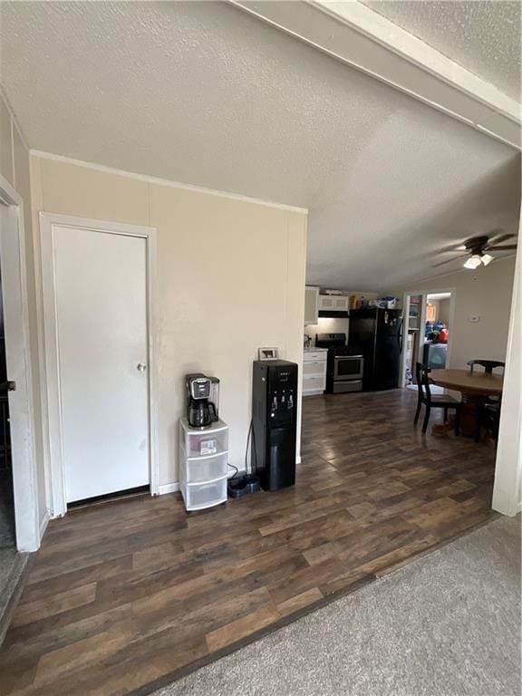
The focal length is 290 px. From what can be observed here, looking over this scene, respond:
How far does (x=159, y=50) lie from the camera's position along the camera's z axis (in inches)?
52.5

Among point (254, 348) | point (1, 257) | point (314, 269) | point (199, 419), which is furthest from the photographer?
point (314, 269)

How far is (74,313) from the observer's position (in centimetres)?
208

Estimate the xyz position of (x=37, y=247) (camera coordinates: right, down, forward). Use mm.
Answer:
(-1452, -651, 1916)

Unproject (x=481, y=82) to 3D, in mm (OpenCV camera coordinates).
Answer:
(1248, -1499, 1667)

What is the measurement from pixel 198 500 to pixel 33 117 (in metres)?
2.58

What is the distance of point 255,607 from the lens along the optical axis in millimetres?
1461

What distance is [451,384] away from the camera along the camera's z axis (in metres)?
3.51

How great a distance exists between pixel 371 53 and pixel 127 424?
2.68 m

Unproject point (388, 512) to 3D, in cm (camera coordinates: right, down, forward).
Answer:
(96, 123, 221)

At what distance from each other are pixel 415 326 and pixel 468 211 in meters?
3.69

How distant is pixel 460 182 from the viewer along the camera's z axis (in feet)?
8.63

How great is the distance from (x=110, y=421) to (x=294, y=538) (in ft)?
5.14

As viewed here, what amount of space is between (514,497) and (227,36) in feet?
10.9

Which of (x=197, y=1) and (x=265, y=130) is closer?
(x=197, y=1)

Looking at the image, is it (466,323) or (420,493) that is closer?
(420,493)

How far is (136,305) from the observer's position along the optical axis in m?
2.25

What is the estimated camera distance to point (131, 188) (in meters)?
2.12

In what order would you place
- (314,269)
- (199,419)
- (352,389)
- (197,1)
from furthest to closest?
(352,389) → (314,269) → (199,419) → (197,1)

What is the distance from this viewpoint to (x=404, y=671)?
1.20 m

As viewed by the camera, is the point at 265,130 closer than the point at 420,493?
Yes

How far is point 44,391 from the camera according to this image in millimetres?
1999

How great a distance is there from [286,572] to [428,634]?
698 mm
